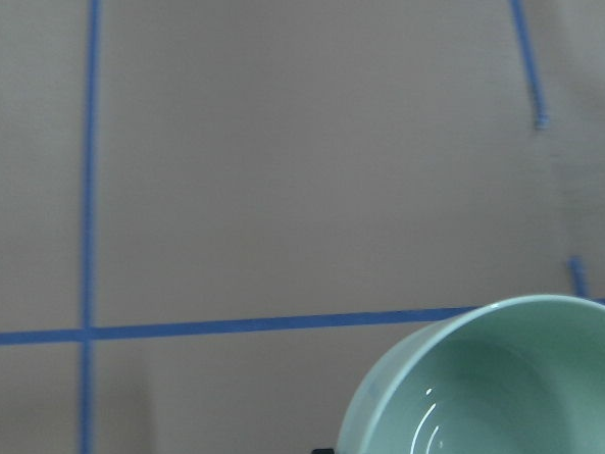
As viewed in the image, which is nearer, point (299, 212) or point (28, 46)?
point (299, 212)

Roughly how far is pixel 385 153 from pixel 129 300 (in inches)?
9.63

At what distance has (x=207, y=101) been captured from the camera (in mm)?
418

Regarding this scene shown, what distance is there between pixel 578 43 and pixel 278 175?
1.016 ft

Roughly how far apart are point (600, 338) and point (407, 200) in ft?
0.755

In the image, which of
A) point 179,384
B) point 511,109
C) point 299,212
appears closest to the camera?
point 179,384

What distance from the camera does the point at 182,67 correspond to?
424 millimetres

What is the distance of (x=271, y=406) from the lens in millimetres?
363

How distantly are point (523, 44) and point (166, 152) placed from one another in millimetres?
340

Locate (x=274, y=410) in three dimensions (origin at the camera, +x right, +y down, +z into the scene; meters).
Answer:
(-0.021, 0.140, 0.362)

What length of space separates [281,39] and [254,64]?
3.6 centimetres

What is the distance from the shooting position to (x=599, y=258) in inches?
15.53

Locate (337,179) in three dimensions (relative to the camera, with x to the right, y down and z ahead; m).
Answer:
(0.030, -0.041, 0.405)

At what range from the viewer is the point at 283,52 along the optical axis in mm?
431

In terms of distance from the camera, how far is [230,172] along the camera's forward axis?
0.404 metres

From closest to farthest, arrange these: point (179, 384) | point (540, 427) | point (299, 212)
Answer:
point (540, 427) < point (179, 384) < point (299, 212)

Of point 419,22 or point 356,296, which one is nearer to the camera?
point 356,296

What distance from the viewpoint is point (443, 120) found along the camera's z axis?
420mm

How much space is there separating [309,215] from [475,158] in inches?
6.08

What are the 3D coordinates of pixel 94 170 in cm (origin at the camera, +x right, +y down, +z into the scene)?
(-17.5, -4.7, 40.1)

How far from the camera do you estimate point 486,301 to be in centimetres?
38.5

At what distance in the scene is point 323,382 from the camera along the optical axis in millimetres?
368
